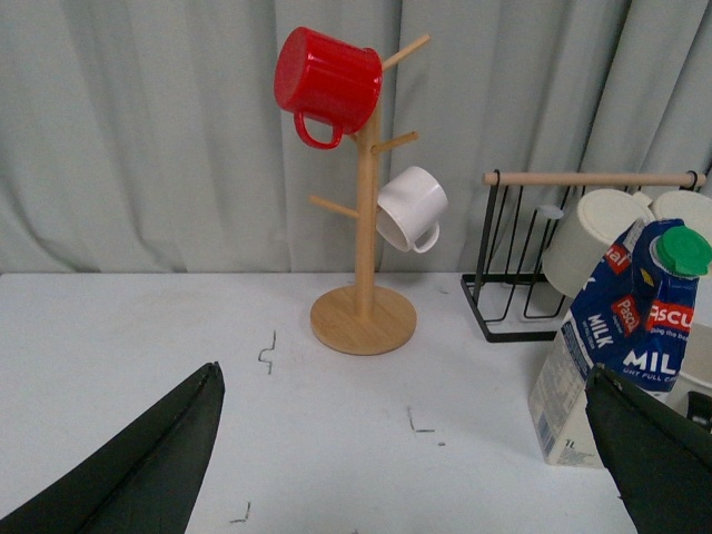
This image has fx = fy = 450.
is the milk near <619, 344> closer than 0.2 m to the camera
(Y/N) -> N
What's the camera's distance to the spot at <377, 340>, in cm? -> 49.2 cm
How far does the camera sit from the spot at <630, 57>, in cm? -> 46.5 cm
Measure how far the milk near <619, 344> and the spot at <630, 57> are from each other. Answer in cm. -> 33.7 cm
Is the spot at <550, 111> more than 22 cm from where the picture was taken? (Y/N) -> Y
